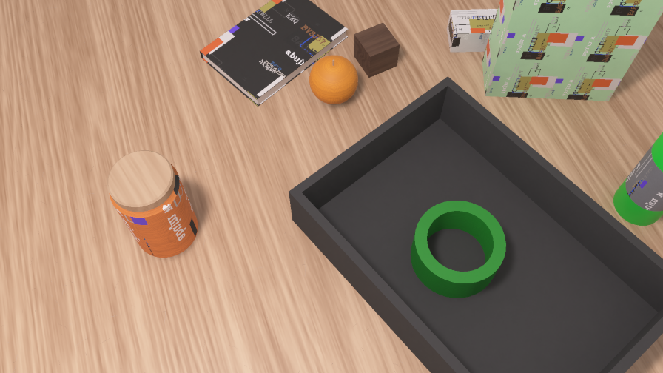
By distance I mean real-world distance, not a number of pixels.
How much distance lies between the spot at pixel (x=192, y=192) and the spot at pixel (x=551, y=86), point to point?
50.1 centimetres.
Distance of the spot at pixel (x=570, y=38) relative to the jar at (x=152, y=203)?
53.4 centimetres.
Distance from camera to the jar at (x=152, y=203): does it exceed 30 centimetres? Reply YES or NO.
YES.
Give the 3D distance separating the block at (x=376, y=49) and the spot at pixel (x=518, y=244).
32.2 centimetres.
Find the distance between the block at (x=376, y=49) and the camera.
89.3 centimetres.
